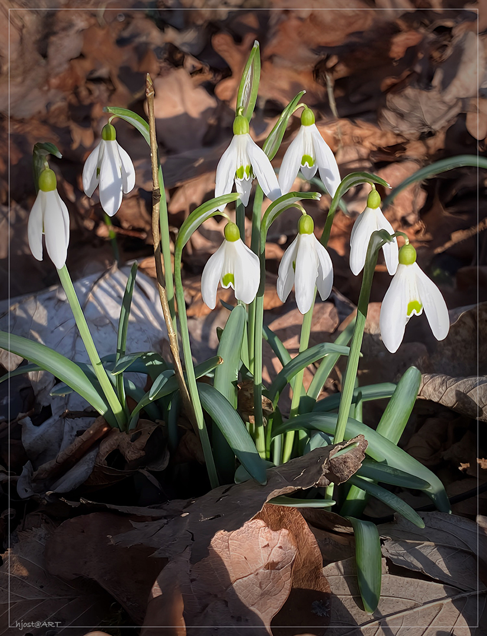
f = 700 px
Measured across, the snowdrop flower seen at (410, 302) comes to 2 cm.
Measured across, the narrow green leaf seen at (373, 450) comes to 1 cm.
Seen from the camera, the narrow green leaf seen at (373, 450) lies at a depth of 26 cm.
The true length of the vertical dry stick seen at (158, 254), not its pixel size, is 12 cm.
From the green flower stem seen at (358, 338) to the snowdrop flower seen at (410, 302) it is 2 cm.
The distance separating the vertical dry stick seen at (158, 254) and the narrow green leaf seen at (373, 450) is roughly 11 cm.
Judging from the image, the snowdrop flower seen at (410, 302) is about 3 cm long.
